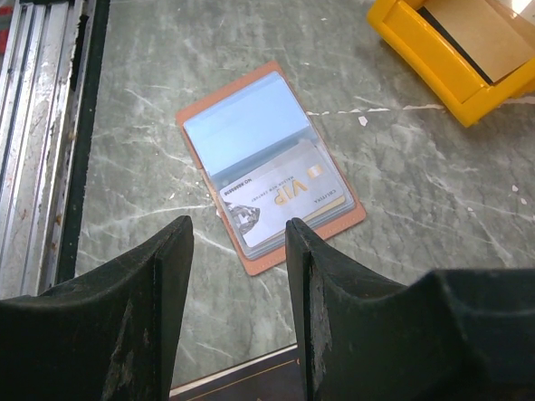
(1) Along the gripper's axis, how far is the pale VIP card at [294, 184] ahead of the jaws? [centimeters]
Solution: 9.6 centimeters
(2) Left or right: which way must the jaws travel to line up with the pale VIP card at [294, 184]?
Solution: right
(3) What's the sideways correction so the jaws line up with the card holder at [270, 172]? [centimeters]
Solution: 1.7 centimeters right
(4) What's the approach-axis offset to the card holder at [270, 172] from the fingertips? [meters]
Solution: 0.107 meters
